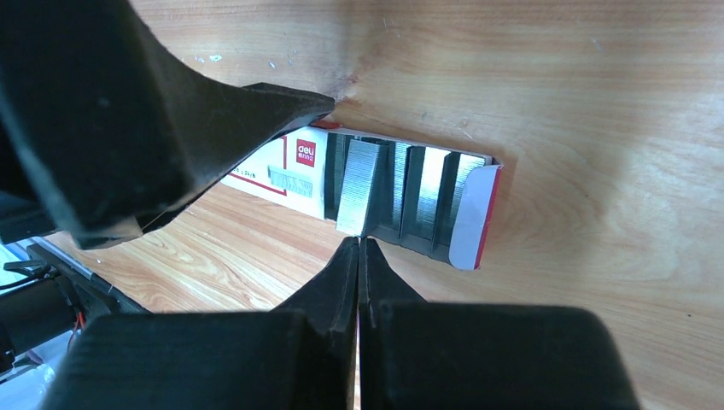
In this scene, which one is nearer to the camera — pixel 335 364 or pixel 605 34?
pixel 335 364

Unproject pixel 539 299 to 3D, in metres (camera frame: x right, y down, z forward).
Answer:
(0.062, 0.033, 0.125)

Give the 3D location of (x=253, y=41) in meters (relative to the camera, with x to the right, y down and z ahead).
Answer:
(-0.046, -0.071, 0.161)

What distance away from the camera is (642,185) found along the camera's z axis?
10.0cm

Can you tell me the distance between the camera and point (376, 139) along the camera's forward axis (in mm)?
135

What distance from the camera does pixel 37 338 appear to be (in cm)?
35.9

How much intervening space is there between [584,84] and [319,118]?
88 mm

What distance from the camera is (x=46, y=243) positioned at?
16.59 inches

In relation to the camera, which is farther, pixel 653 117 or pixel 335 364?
pixel 653 117

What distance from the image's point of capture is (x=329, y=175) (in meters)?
0.148

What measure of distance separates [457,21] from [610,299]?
9.9 cm

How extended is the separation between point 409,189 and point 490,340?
0.336 ft

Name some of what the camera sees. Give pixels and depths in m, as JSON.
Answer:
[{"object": "box", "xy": [410, 193], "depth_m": 0.132}, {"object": "silver staple strip", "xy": [359, 189], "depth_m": 0.137}]

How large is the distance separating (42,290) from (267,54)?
0.385 m

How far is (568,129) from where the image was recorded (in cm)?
10.6

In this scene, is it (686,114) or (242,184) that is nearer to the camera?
(686,114)

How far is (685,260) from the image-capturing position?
10.0cm

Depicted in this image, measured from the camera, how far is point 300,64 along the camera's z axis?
0.493 feet
